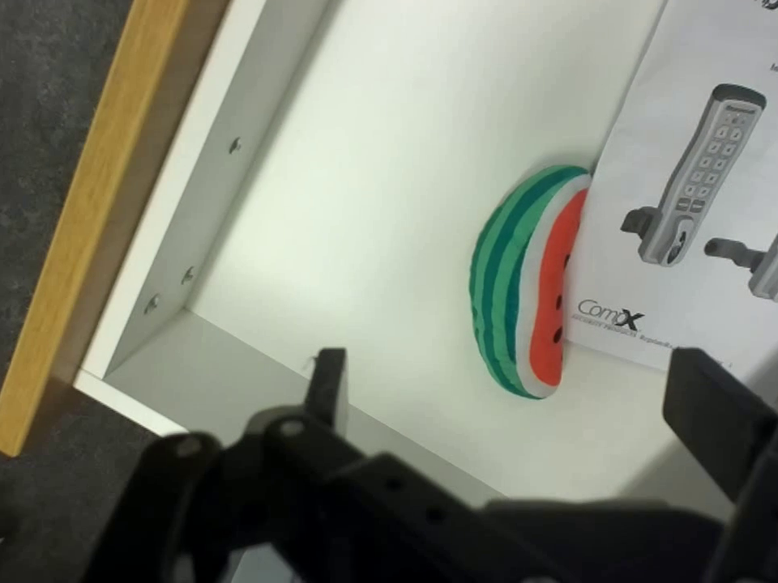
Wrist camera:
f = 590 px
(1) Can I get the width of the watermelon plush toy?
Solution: 4.7 cm.
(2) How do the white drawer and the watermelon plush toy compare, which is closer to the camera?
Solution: The watermelon plush toy.
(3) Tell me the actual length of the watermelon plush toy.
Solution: 12.1 cm.
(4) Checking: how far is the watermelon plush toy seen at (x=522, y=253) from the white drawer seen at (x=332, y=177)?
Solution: 12.1 cm.
